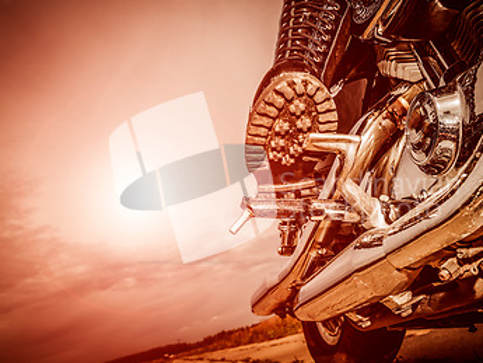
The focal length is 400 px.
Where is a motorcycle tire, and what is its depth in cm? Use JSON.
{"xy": [350, 349], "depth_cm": 104.6}
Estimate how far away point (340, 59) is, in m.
1.02
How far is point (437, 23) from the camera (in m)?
0.69
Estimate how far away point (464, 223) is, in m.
0.49
